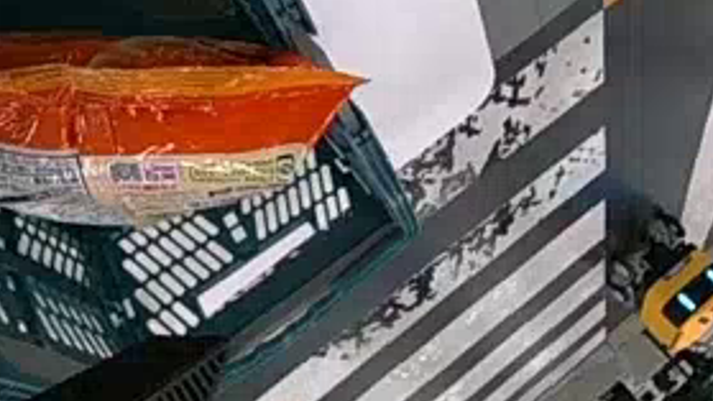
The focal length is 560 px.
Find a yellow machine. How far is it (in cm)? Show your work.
Position in the image: (688, 297)
Edges: (661, 275), (712, 326)
Apparent span = sqrt((712 - 661)^2 + (326 - 275)^2) = 72 px
True span ≈ 51.1 cm
Distance from the camera = focal length * true span / apparent span = 560 * 51.1 / 72 = 397.4 cm
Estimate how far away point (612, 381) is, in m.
7.245
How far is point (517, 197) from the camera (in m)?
2.519
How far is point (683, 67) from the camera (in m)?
2.649
